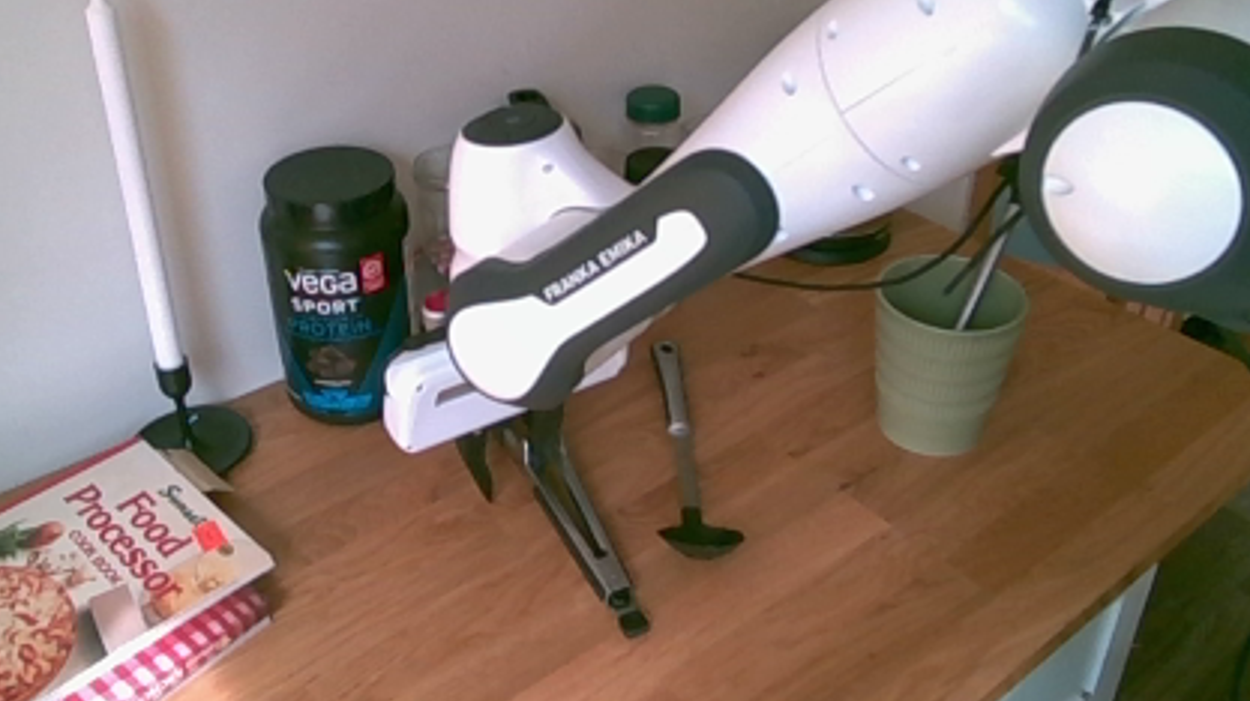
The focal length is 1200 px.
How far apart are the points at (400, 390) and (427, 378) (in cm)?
2.4
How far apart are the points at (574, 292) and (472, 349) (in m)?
0.088
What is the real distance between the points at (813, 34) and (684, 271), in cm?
13.4
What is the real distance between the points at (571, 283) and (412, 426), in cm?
27.0
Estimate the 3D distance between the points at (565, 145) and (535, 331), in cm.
15.1
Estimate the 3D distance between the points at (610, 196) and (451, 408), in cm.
22.2
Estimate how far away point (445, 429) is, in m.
0.901
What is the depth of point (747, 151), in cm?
59.2
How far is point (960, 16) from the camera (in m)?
0.510
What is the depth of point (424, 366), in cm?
86.5
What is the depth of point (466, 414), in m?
0.904
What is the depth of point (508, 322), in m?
0.698
